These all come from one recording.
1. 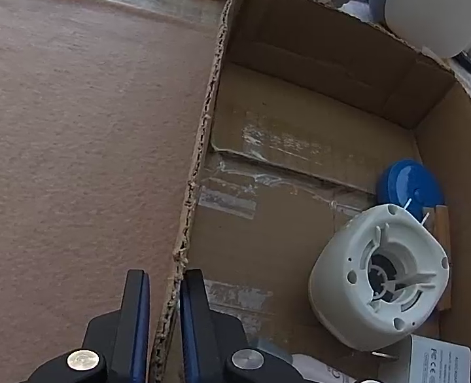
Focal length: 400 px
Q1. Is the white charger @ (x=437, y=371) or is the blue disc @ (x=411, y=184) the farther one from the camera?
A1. The blue disc sits farther back.

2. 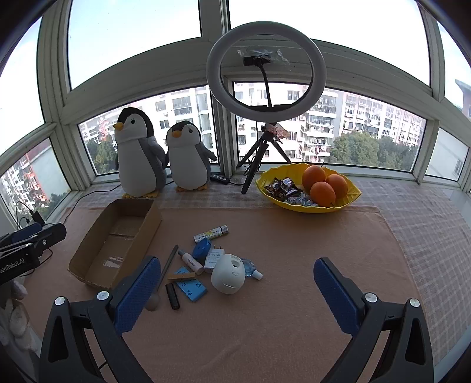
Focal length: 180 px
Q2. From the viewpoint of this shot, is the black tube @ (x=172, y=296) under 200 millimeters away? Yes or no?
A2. No.

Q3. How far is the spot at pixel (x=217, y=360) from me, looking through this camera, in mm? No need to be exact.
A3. Roughly 207 millimeters.

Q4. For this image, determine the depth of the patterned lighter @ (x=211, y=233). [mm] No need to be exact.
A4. About 410 millimeters.

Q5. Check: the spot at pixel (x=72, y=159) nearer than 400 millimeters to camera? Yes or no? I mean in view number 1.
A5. Yes.

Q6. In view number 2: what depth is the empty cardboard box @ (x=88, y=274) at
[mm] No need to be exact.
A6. Roughly 317 millimeters.

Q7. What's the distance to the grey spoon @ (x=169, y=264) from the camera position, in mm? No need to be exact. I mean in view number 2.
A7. 358 millimeters from the camera.

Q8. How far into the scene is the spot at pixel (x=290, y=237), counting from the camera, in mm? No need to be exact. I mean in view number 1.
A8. Maybe 199 millimeters.

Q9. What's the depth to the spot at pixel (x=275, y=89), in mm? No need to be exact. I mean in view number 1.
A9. It's 254 millimeters away.

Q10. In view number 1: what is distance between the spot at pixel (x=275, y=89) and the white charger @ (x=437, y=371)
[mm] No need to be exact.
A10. Somewhere around 189 millimeters.

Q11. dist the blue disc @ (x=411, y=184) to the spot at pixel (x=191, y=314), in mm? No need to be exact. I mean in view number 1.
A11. They're about 177 millimeters apart.

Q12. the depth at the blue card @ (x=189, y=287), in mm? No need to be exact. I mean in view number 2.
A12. About 310 millimeters from the camera.

